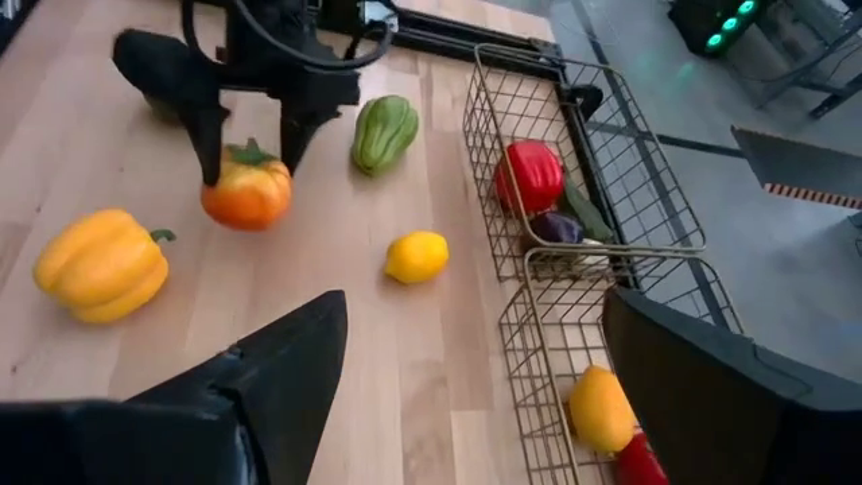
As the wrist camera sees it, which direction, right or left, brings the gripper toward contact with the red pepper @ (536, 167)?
right

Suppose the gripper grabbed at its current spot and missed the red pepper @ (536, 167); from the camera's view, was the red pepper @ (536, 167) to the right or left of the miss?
right

